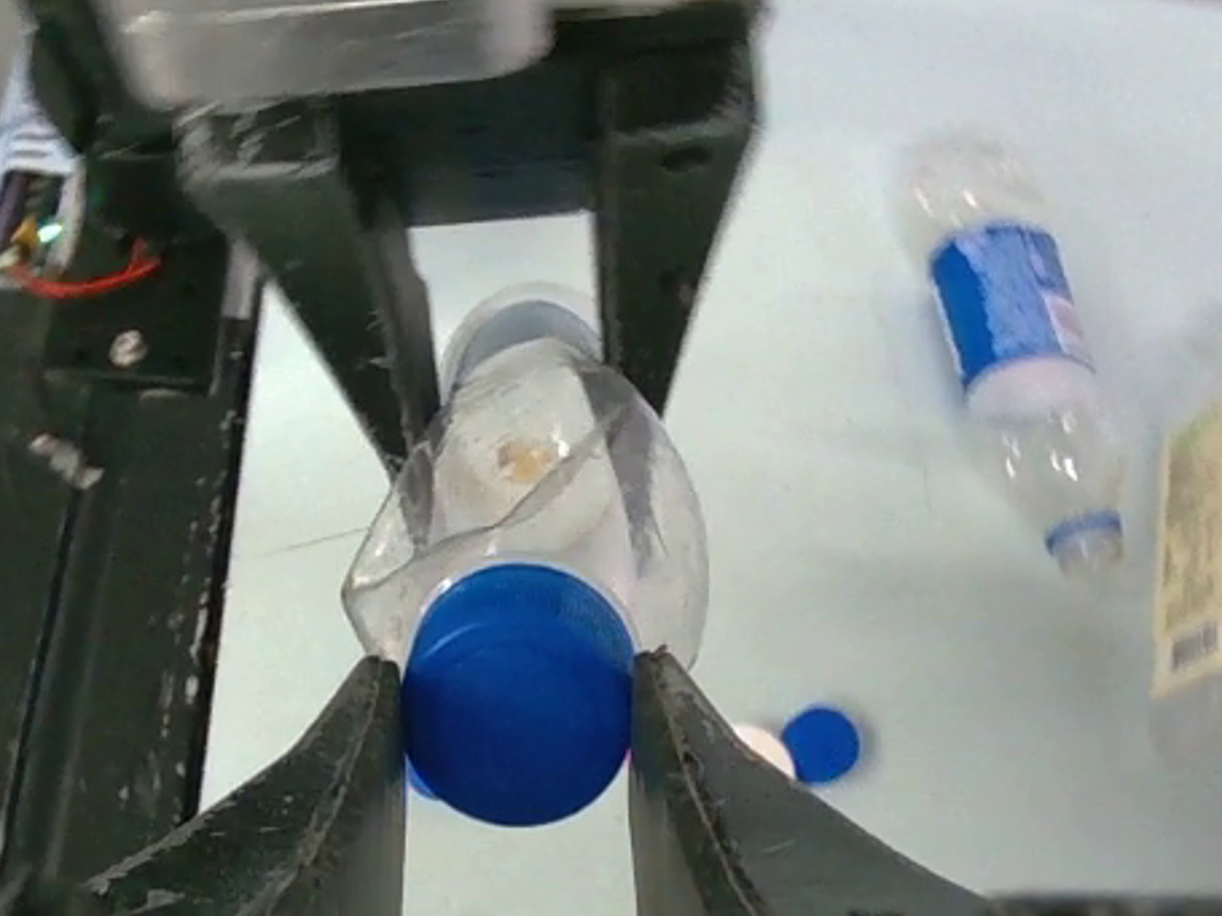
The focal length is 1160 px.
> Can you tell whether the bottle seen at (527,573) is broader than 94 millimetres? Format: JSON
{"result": false}
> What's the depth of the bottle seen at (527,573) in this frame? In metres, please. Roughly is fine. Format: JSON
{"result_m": 0.14}
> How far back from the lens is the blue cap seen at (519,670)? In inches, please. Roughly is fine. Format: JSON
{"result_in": 5}
